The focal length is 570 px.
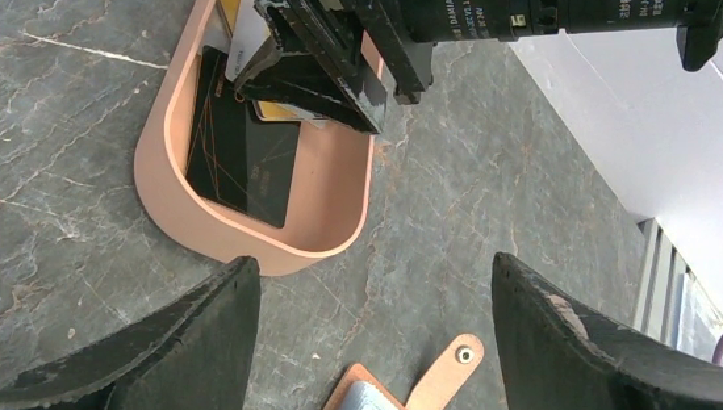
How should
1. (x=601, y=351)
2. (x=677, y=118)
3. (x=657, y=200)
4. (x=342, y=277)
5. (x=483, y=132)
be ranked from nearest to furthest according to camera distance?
(x=601, y=351)
(x=342, y=277)
(x=483, y=132)
(x=677, y=118)
(x=657, y=200)

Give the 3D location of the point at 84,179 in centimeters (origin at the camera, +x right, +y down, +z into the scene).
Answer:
(-11.4, -1.1, 23.7)

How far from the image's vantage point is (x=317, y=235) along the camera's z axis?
0.28 m

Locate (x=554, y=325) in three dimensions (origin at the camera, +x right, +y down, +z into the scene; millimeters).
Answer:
(33, 20, 95)

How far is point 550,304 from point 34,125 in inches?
8.51

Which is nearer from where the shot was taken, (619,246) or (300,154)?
(300,154)

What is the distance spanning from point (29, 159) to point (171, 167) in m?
0.06

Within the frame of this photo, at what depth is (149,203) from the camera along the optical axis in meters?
0.24

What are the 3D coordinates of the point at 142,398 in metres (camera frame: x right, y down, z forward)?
(-0.029, 0.026, 0.077)

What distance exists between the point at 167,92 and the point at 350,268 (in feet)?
0.43

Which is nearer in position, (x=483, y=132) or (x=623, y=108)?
(x=483, y=132)

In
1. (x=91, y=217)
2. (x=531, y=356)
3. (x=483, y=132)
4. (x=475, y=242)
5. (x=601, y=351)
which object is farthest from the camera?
(x=483, y=132)

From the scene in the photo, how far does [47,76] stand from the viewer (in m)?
0.24

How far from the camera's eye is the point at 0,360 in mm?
196

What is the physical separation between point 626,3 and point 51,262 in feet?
0.73

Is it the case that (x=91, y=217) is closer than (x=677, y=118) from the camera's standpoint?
Yes

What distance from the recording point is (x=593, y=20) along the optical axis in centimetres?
18.6

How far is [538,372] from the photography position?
0.340 ft

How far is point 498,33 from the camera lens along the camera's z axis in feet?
0.66

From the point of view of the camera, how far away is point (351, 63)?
20.9 cm

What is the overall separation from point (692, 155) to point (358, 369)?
0.46 meters

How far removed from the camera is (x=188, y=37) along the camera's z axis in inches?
10.17

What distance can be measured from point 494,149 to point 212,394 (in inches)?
15.12
